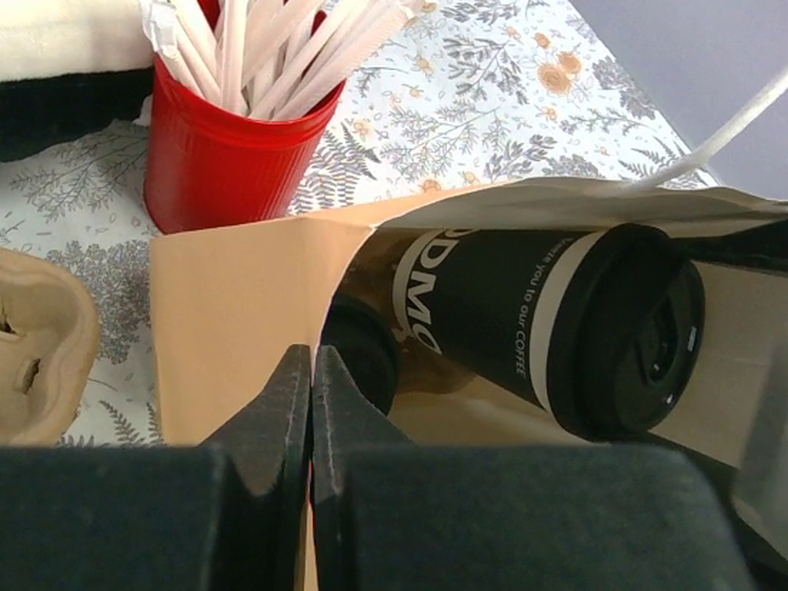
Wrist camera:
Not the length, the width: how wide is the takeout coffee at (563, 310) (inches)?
Something like 2.8 in.
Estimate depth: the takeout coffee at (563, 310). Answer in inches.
That's 8.9 in.
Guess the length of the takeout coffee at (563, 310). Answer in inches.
around 4.9 in
